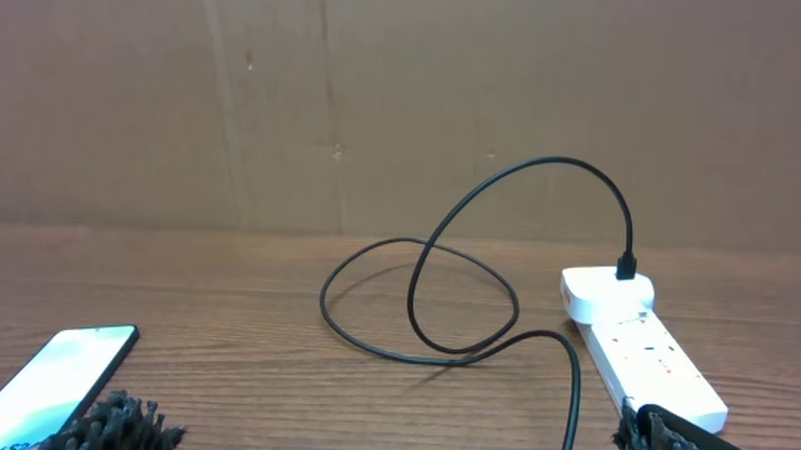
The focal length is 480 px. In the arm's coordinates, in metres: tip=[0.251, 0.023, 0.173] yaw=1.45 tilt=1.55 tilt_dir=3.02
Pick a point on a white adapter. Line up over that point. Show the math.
White adapter: at (647, 370)
Going straight down, the gripper lands: below the picture
Offset right in the picture ≈ 0.176 m
Offset up in the picture ≈ 0.203 m
Picture right, in the arm's axes = (cos(yaw), sin(yaw)) = (cos(1.45), sin(1.45)) = (0.121, 0.993)
Picture up, in the arm's axes = (-sin(yaw), cos(yaw)) = (-0.993, 0.121)
Move = offset right · picture right + offset up · picture up = 0.176 · (0.121, 0.993) + 0.203 · (-0.993, 0.121) = (-0.180, 0.199) m
Target = tip + move = (0.251, 0.023) + (-0.180, 0.199) = (0.071, 0.222) m
Length of the move = √((-0.180)² + 0.199²) = 0.268 m
Lined up before moving (within 0.02 m)? 0.268 ≥ 0.02, so no
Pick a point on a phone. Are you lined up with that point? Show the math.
Phone: at (49, 393)
Going straight down, the gripper lands: below the picture
Offset right in the picture ≈ -0.276 m
Offset up in the picture ≈ 0.212 m
Picture right, in the arm's axes = (cos(yaw), sin(yaw)) = (cos(1.45), sin(1.45)) = (0.121, 0.993)
Picture up, in the arm's axes = (-sin(yaw), cos(yaw)) = (-0.993, 0.121)
Move = offset right · picture right + offset up · picture up = -0.276 · (0.121, 0.993) + 0.212 · (-0.993, 0.121) = (-0.244, -0.248) m
Target = tip + move = (0.251, 0.023) + (-0.244, -0.248) = (0.007, -0.225) m
Length of the move = √((-0.244)² + (-0.248)²) = 0.348 m
Lined up (within 0.02 m)? 0.348 ≥ 0.02, so no
